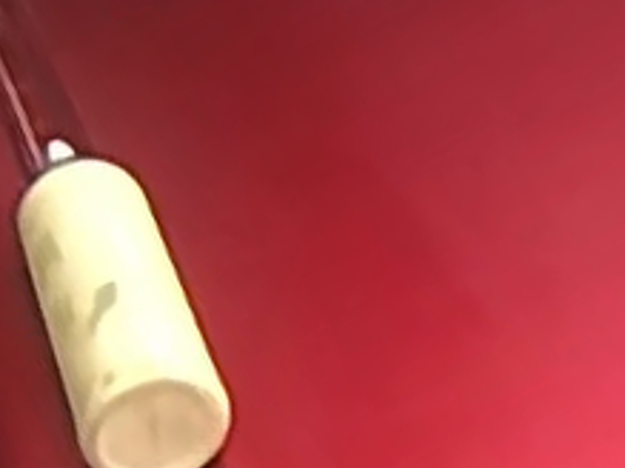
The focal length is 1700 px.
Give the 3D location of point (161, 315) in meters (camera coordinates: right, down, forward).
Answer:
(-0.056, 0.030, 0.633)

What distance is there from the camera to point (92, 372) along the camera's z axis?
60.7 cm

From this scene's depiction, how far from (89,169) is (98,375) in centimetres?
12.8

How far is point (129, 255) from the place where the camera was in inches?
25.88

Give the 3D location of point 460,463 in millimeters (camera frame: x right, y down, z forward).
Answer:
(53, 83, 607)

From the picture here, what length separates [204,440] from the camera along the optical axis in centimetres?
61.7

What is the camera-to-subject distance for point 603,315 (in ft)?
2.136

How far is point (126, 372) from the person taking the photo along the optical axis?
0.606 meters

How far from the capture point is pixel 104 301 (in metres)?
0.634

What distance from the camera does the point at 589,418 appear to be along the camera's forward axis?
0.618 m

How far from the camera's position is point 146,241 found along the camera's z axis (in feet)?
2.195

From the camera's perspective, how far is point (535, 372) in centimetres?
63.2

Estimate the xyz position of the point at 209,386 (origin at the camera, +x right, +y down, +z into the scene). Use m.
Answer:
(-0.037, 0.055, 0.610)
